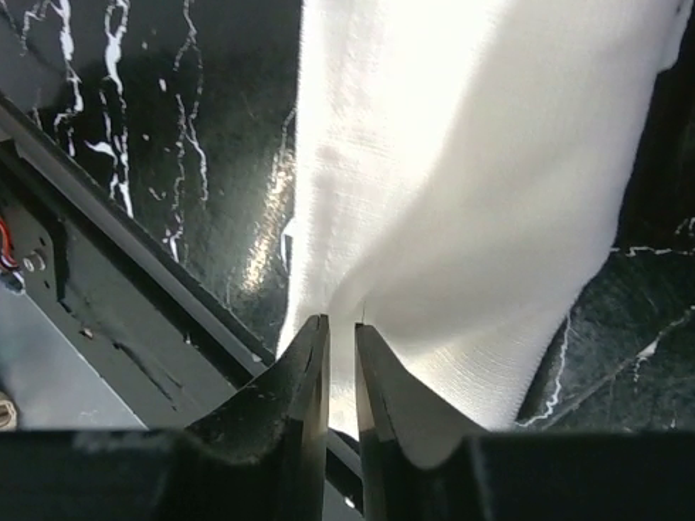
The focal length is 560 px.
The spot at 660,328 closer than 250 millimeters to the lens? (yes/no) yes
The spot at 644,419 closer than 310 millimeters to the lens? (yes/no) yes
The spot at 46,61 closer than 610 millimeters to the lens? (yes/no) yes
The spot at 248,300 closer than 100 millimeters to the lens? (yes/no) no
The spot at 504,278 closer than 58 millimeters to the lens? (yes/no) no
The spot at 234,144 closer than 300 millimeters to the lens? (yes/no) yes
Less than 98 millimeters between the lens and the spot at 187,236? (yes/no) no
